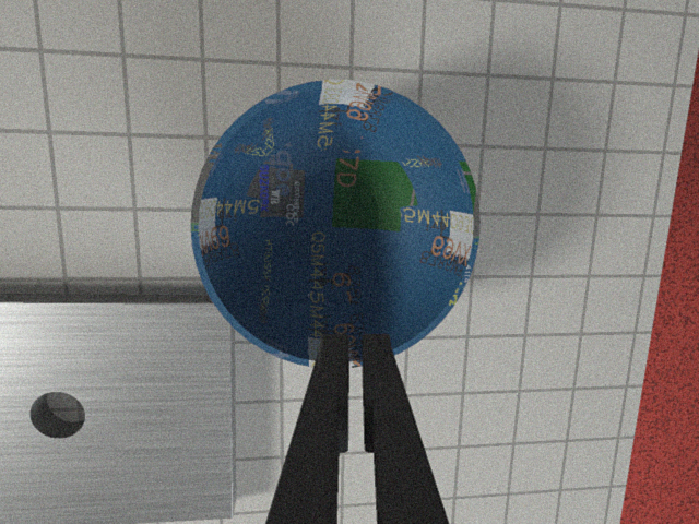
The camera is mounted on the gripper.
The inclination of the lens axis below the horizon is 77°.
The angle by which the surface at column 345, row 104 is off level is 74°.
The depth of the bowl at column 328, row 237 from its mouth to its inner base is 6 cm.
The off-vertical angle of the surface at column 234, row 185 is 28°.
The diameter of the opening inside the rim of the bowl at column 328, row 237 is 12 cm.
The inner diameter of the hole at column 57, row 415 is 3 cm.
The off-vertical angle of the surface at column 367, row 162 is 50°.
